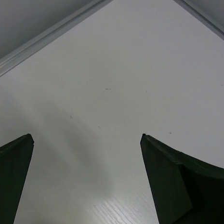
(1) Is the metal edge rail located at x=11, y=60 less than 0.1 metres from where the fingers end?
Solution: No
